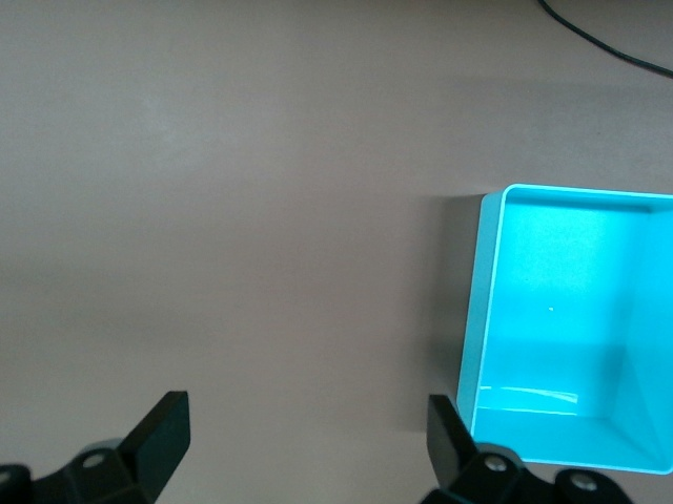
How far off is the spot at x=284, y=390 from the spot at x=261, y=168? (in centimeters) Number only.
31.0
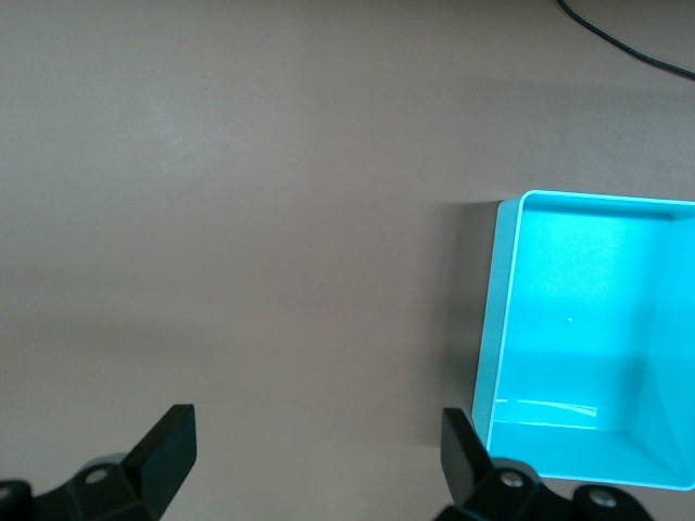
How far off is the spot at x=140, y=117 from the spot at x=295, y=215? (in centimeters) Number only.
23.1
